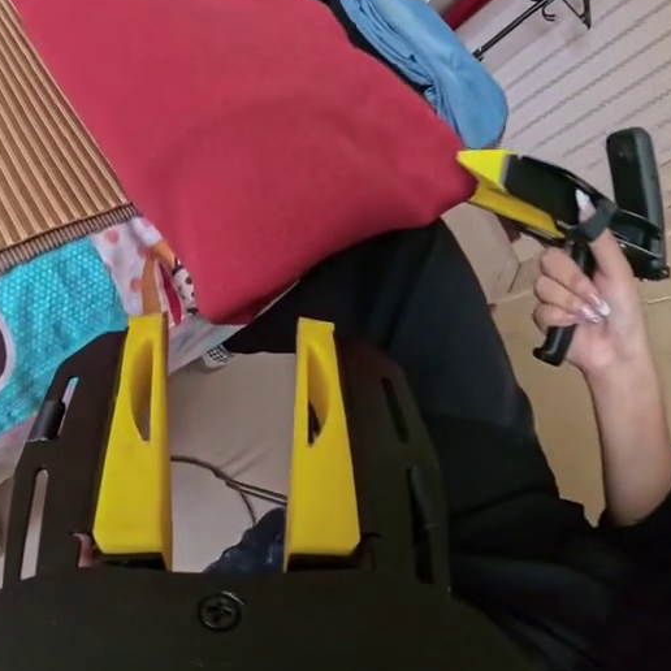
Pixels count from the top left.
1. Estimate the distance that separates the surface at (463, 432) and the surface at (421, 52). I need it in mm. Format: JSON
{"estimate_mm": 531}
2. Estimate the distance that separates the surface at (424, 77) and the surface at (185, 295). I need it in mm. Format: JSON
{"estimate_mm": 504}
3. Estimate the distance that separates the surface at (389, 329) and the surface at (441, 330). I need it in mm. Format: JSON
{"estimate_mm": 53}
4. Please report the distance between the lens and the surface at (424, 77). I need it in mm. Format: JSON
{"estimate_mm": 478}
5. How do the surface at (389, 329) and the surface at (450, 63) compare, which is closer to the camera? Format: JSON
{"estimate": "surface at (389, 329)"}
